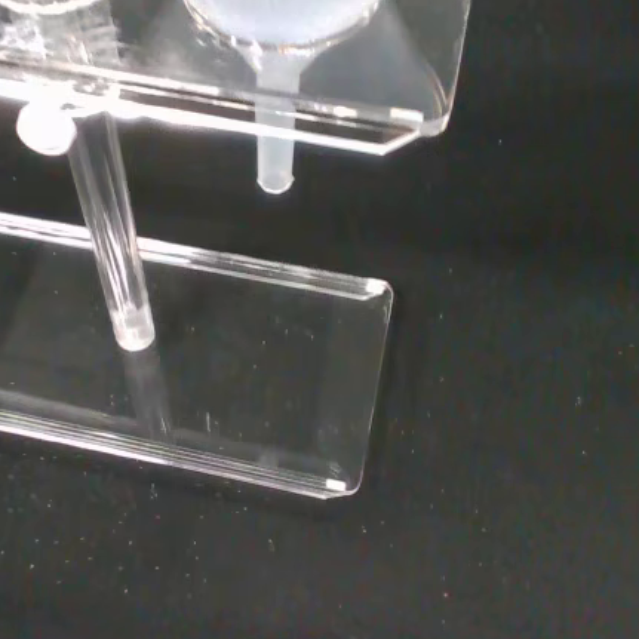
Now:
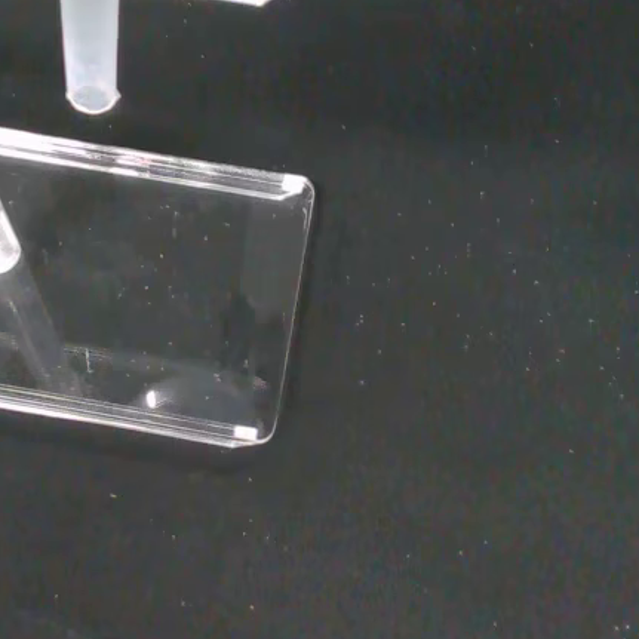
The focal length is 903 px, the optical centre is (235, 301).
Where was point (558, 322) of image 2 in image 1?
out of view
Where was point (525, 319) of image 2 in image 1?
out of view
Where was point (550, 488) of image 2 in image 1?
out of view
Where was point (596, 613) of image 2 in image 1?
out of view
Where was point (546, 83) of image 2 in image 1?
out of view
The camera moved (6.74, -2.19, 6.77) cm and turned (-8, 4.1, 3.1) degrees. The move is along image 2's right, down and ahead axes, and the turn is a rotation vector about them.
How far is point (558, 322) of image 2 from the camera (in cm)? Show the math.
In image 1: out of view, so can't triangulate
Depth ≈ 29.6 cm
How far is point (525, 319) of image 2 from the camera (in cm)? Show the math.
In image 1: out of view, so can't triangulate
Depth ≈ 29.6 cm
